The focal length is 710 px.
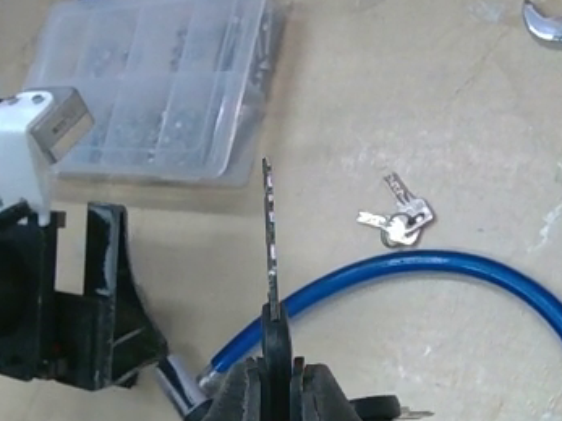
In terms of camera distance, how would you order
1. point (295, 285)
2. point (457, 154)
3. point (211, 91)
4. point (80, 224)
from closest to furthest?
point (457, 154)
point (295, 285)
point (211, 91)
point (80, 224)

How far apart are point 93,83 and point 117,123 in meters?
0.046

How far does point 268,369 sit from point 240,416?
25mm

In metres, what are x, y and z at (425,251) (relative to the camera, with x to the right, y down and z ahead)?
(0.078, 0.023, 0.379)

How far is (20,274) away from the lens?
365 millimetres

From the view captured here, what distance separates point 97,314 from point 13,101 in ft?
0.408

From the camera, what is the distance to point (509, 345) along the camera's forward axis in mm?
350

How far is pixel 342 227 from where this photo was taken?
0.420 meters

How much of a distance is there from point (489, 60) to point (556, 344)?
16.3cm

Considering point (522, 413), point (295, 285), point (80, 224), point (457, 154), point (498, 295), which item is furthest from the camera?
point (80, 224)

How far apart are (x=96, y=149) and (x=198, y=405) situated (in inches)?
7.58

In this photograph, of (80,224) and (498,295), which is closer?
(498,295)

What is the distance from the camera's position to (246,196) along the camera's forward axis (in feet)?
1.519

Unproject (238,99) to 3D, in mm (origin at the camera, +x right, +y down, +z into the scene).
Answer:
(-26, -69, 446)

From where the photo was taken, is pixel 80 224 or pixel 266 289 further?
pixel 80 224

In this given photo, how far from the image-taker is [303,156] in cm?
44.9

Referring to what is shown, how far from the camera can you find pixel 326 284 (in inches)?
15.79

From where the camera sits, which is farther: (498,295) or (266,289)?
(266,289)

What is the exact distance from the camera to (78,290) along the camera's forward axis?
0.484 m

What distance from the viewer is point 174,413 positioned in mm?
444

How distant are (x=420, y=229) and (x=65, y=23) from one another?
12.88 inches

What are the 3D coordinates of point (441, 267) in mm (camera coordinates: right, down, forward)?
(85, 31, 372)

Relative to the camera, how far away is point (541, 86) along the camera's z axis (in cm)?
38.0
